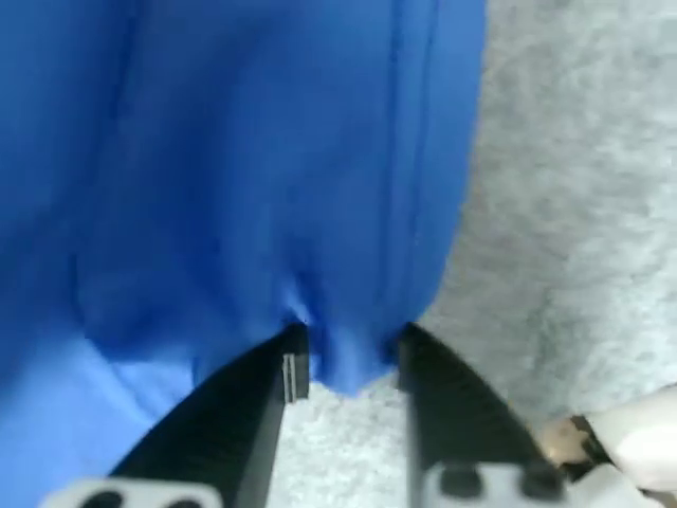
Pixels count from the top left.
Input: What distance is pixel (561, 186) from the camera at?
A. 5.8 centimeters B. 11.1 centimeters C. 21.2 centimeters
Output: B
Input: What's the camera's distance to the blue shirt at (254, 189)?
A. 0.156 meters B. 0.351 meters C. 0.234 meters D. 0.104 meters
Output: D
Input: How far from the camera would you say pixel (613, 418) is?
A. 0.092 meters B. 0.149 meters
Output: B
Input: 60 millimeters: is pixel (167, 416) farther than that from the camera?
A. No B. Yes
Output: B
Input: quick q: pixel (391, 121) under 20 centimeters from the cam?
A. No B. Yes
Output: B
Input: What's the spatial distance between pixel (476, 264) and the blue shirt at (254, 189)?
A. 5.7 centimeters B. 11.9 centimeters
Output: A
